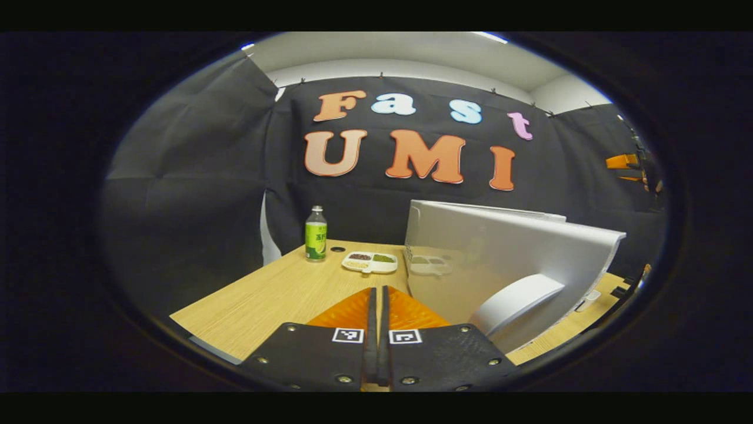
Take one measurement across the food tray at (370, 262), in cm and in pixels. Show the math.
Actual size ≈ 17.6 cm
Edges: (342, 261), (397, 263)
Apparent size = √((397 − 342)² + (263 − 261)²) = 55 px
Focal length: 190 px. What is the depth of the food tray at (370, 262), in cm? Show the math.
Depth = focal length × actual size ÷ apparent size = 190 × 17.6 ÷ 55 = 60.8 cm
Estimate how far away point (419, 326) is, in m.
0.085
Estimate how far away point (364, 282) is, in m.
0.451
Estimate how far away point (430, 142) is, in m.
0.834
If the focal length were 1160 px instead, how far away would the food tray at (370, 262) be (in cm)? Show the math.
Depth = focal length × actual size ÷ apparent size = 1160 × 17.6 ÷ 55 = 371.2 cm
